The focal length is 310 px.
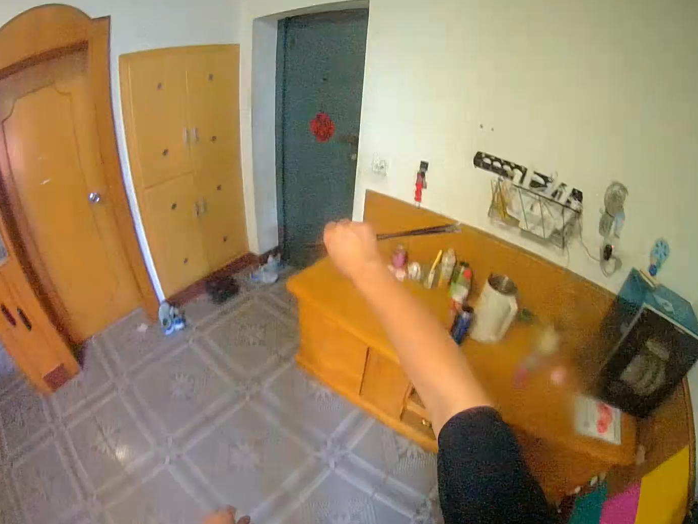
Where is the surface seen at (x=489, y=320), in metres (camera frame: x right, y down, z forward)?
(0.543, 0.221, 1.105)

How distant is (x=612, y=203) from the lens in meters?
0.898

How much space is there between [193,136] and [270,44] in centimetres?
79.6

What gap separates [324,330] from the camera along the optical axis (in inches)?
61.16

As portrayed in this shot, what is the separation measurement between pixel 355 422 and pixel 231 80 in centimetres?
218.5

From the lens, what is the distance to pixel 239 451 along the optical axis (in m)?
1.287

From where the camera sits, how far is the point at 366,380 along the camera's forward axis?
1499 millimetres

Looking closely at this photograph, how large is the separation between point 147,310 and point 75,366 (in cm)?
70.5

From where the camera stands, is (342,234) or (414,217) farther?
(414,217)

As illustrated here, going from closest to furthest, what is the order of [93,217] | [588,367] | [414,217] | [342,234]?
[342,234] → [588,367] → [414,217] → [93,217]

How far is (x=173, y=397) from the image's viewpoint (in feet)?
4.816

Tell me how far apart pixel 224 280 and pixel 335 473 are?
158.3 cm

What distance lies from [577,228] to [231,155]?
206.8cm

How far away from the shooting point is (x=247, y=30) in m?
1.532

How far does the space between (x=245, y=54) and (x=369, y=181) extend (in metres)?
1.235

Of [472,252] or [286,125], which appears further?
[286,125]

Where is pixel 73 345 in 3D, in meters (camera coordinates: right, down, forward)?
(-1.896, 0.565, 1.468)

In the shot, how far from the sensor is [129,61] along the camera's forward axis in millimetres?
1087

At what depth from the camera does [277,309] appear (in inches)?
84.61

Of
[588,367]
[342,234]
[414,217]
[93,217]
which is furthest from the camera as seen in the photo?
[93,217]

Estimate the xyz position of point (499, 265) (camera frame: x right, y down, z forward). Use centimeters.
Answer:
(63.6, 1.2, 121.0)

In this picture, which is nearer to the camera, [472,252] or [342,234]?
[342,234]

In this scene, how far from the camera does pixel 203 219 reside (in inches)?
76.67
